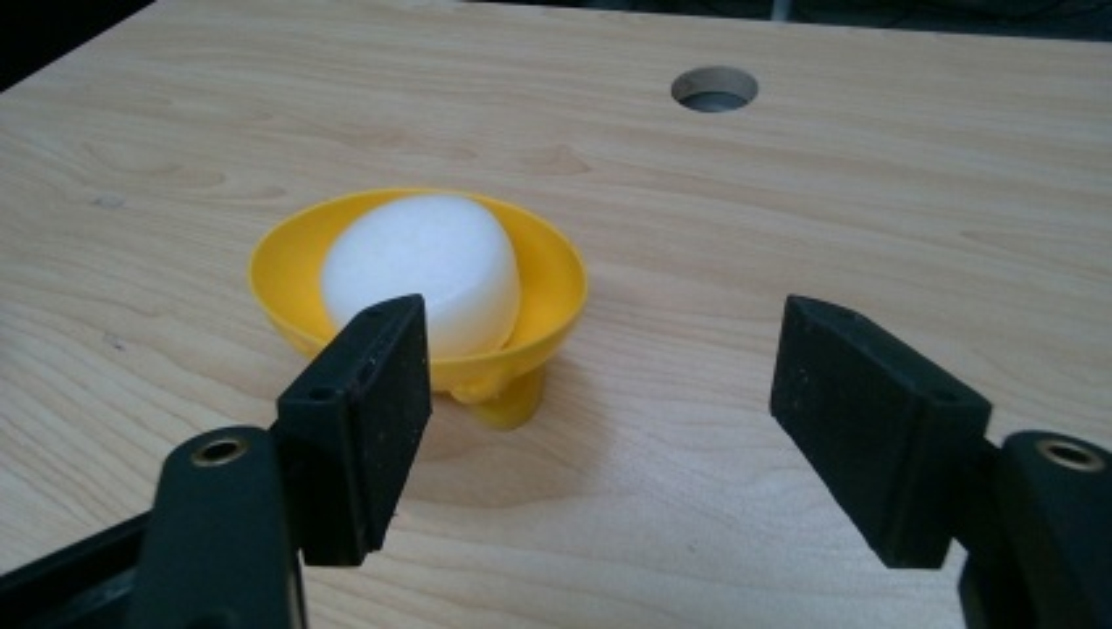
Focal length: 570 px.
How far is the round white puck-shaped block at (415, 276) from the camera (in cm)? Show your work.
Physical size ≈ 6.6 cm
Edge pixels: (321, 276), (517, 276)
Apparent size = 517 - 321 = 196 px
Depth = focal length * physical size / apparent size = 570 * 6.6 / 196 = 19.2 cm
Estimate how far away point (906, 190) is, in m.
0.265
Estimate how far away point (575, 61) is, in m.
0.374
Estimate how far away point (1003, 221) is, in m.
0.246
